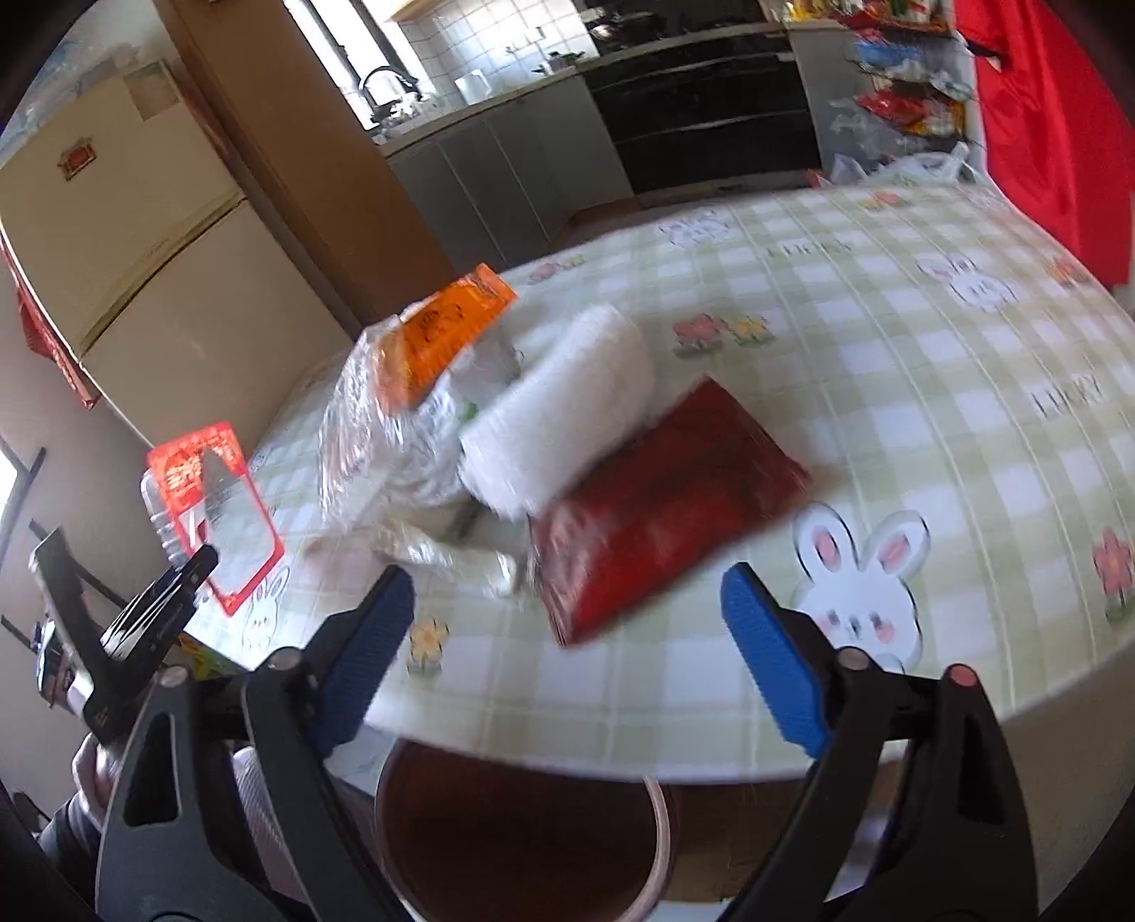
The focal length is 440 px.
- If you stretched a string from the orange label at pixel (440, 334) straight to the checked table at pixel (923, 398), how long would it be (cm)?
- 31.5 cm
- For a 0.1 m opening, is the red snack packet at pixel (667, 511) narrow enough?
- Yes
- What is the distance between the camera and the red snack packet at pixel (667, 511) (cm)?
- 20.8 cm
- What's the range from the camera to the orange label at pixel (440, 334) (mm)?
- 269 mm
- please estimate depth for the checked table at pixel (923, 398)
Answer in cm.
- 20.6 cm
